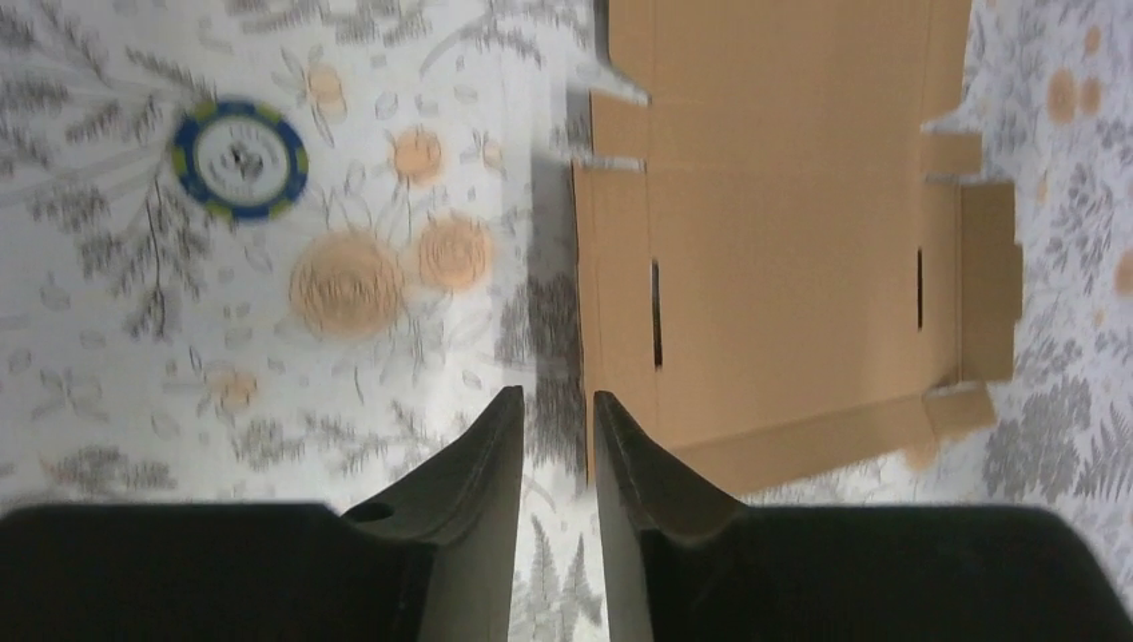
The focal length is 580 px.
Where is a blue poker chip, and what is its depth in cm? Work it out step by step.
Location: (238, 153)
Edges: (239, 100), (239, 220)
Apparent span = 220 - 100 = 120 px
Actual span ≈ 3.9 cm
Depth = focal length * actual span / apparent span = 580 * 3.9 / 120 = 18.9 cm
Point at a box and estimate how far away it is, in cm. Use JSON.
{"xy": [800, 268], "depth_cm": 30.5}
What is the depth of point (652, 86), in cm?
25.5
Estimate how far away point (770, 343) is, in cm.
29.8
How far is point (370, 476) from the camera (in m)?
0.22
